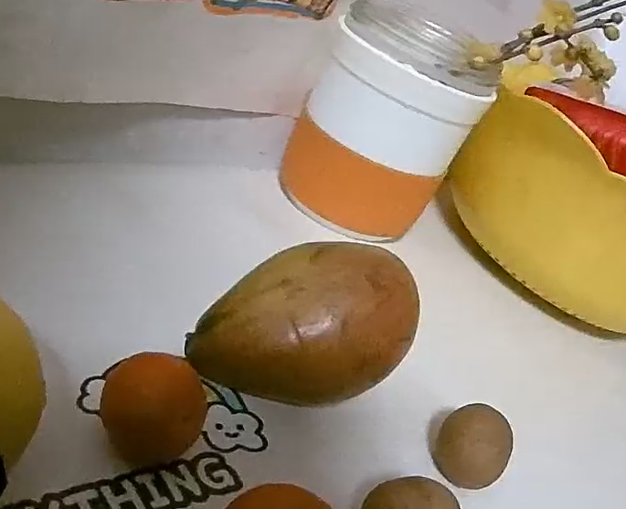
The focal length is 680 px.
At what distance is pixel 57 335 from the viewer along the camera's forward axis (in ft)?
0.669

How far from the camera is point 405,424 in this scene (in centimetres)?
24.1

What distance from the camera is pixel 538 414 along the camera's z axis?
0.931 feet

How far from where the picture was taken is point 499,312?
13.68 inches

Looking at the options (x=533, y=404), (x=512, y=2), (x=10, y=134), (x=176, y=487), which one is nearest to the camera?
(x=176, y=487)

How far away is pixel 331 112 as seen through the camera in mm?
320

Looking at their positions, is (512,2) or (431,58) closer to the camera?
(431,58)

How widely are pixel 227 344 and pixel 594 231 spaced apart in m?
0.205

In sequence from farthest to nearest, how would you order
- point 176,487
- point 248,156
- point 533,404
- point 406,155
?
point 248,156
point 406,155
point 533,404
point 176,487

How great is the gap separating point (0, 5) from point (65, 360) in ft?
0.438

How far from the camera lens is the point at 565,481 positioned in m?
0.253

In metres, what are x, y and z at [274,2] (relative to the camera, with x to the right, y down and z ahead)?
(-0.016, -0.117, 0.301)

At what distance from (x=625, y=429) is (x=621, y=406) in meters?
0.020

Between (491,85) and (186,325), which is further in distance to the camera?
(491,85)

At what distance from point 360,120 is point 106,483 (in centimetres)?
20.4

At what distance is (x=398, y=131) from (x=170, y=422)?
188 mm

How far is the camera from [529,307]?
1.212 ft

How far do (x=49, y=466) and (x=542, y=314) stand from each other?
0.945ft

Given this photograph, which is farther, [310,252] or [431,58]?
[431,58]

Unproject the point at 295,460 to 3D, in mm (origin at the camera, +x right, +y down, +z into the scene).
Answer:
(-5, 63, 204)

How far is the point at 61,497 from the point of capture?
157mm

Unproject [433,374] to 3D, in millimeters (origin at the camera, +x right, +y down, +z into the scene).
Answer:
(50, 48, 275)

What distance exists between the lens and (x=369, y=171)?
32.2 cm
